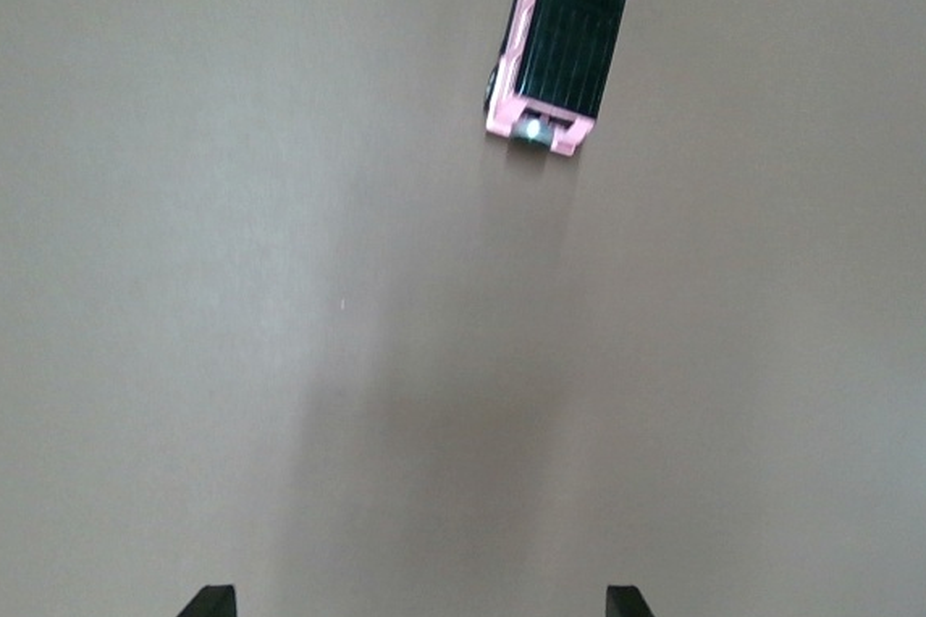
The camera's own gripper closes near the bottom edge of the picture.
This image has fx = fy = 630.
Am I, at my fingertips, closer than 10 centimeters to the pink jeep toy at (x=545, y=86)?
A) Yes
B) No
B) No
